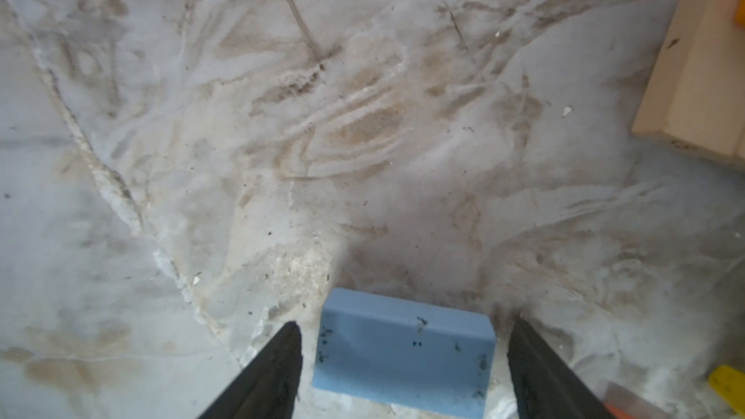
Question: From the camera's view, which of the two is not the rightmost: the pale blue wooden oblong block @ [402, 358] or the tan-and-orange tower @ [703, 89]?
Options: the tan-and-orange tower | the pale blue wooden oblong block
Answer: the pale blue wooden oblong block

Question: If the pale blue wooden oblong block @ [402, 358] tows the tan-and-orange tower @ [703, 89] behind it, which way is the pair heading in the image, right or left?
Options: right | left
Answer: left

